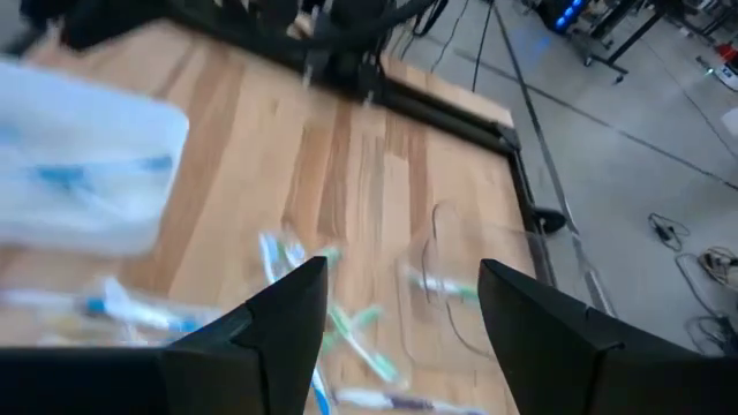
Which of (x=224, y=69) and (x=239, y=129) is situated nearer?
(x=239, y=129)

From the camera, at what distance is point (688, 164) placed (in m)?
3.803

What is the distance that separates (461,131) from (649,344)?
0.678 metres

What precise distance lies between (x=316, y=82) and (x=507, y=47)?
134.02 inches

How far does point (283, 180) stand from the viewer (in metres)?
0.479

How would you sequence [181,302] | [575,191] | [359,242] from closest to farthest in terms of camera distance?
[181,302] < [359,242] < [575,191]

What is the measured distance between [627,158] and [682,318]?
1.508m

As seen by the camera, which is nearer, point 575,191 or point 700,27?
point 575,191

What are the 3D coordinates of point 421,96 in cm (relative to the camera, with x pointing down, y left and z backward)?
(-21.2, -9.9, -70.5)

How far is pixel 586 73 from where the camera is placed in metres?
3.994

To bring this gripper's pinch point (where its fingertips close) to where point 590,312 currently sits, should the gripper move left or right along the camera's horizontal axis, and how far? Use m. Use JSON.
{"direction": "right", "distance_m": 0.032}

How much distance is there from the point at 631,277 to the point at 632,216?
0.642 metres

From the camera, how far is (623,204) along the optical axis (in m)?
2.724

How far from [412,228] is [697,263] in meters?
3.198

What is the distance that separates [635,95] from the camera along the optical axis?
4315mm

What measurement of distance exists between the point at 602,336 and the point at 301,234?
0.402 metres

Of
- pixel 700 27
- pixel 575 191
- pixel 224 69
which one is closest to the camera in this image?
pixel 224 69

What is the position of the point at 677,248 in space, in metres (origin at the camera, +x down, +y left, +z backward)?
(0.286, -2.247, -2.703)

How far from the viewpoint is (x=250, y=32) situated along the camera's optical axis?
0.569m

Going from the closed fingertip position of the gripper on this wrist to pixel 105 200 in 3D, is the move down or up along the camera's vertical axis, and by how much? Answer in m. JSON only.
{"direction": "up", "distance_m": 0.027}

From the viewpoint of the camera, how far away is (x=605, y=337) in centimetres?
6.2

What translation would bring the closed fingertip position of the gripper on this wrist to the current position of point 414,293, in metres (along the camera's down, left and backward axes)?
(0.087, -0.047, -0.362)

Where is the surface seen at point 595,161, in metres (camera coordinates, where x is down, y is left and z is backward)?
(-0.369, -1.775, -2.916)

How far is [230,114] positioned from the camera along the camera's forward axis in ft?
1.640

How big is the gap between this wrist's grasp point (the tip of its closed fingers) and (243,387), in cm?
6.4

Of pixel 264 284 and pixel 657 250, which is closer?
pixel 264 284

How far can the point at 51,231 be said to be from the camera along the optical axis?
0.334 metres
